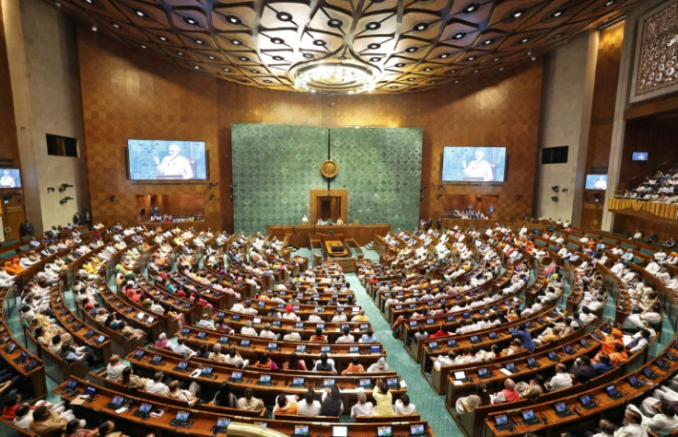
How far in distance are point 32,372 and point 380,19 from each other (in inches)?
566

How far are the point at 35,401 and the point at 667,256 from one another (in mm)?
17655

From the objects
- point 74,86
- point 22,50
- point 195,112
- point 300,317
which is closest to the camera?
point 300,317

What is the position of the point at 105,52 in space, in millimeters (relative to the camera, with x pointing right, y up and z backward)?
(-13135, 9327, -18359)

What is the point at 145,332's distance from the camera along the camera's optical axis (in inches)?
309

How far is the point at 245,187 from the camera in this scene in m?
22.9

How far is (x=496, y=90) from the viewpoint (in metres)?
23.0

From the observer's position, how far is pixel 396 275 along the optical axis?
43.3 ft

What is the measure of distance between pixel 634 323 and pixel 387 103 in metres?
20.9

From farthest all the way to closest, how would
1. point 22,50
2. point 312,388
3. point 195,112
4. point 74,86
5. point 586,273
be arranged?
1. point 195,112
2. point 74,86
3. point 22,50
4. point 586,273
5. point 312,388

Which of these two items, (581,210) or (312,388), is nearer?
(312,388)

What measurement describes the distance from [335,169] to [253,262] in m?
11.4

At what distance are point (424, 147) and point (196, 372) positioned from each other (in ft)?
73.5

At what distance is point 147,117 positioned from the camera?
2006cm

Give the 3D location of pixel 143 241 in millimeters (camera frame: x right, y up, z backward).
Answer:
(-9591, -1128, -15992)

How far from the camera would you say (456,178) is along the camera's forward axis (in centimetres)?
2408

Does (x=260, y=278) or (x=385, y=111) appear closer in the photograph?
(x=260, y=278)

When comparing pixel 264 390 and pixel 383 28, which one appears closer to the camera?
pixel 264 390

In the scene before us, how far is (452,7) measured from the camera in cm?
1191

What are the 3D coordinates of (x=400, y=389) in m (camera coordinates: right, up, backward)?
(1.05, -2.93, -5.59)

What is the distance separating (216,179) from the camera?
22578mm

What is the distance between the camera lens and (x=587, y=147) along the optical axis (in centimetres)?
1984

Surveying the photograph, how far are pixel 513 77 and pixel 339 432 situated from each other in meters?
25.3
